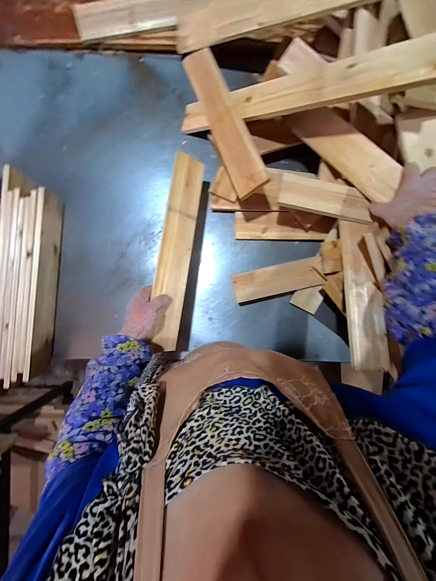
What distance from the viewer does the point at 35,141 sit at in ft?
1.966

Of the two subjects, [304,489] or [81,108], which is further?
[81,108]

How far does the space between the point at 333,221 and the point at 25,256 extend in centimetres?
82.3

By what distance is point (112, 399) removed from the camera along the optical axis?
0.376 m

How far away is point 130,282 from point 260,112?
0.561 m

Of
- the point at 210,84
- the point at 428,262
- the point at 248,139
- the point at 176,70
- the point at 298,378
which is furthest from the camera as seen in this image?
the point at 176,70

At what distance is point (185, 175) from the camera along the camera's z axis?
0.522m

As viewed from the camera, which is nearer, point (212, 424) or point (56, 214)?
point (212, 424)

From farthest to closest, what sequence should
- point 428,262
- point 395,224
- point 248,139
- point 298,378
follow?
point 248,139 > point 395,224 > point 428,262 > point 298,378

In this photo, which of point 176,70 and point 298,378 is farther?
point 176,70

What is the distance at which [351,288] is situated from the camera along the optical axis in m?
0.504

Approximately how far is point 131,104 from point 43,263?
1.774ft

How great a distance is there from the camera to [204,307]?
639mm

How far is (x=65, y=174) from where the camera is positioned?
616 mm

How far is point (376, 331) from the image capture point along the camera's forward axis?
485 millimetres

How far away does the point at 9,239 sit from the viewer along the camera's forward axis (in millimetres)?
545

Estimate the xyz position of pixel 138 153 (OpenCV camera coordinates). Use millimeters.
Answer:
(-248, -427, 652)

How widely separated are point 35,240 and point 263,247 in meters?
0.624

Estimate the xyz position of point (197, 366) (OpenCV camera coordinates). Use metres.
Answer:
(-0.029, 0.107, 0.296)

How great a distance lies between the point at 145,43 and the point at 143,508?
981mm

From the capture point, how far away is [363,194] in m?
0.506

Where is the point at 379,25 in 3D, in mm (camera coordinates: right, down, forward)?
(357, -587, 464)

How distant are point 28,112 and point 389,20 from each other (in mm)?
930
